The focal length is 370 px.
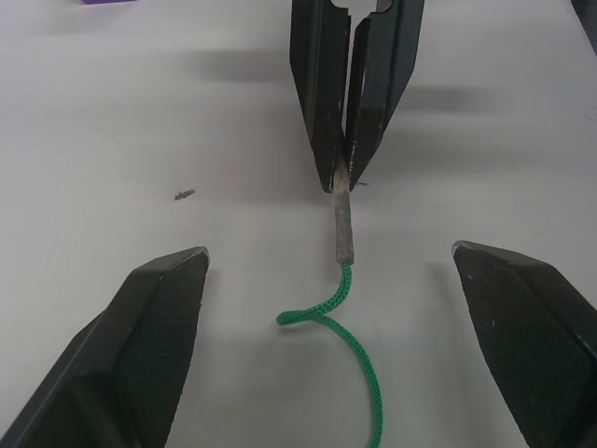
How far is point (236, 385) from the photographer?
97mm

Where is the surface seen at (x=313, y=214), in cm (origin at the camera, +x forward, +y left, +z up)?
(11.9, -0.5, 0.3)

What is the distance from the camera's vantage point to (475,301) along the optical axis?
0.089 meters

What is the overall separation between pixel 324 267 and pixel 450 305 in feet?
0.124

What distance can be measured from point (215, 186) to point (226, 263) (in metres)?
0.030

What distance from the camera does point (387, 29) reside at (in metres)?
0.092

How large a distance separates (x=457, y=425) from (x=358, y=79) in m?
0.091

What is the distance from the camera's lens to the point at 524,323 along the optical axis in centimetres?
7.0

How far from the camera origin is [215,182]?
5.10 inches

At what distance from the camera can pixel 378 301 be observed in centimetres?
10.6

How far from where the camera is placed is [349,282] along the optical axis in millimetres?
107

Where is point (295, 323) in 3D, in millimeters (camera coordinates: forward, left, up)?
(105, 1, -29)

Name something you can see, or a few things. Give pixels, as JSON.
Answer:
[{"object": "lace", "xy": [365, 362]}]

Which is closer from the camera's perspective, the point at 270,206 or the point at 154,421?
the point at 154,421

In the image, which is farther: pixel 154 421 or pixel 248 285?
pixel 248 285

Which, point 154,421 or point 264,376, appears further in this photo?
point 264,376

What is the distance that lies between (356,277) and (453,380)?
37 millimetres

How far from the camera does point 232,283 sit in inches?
4.39
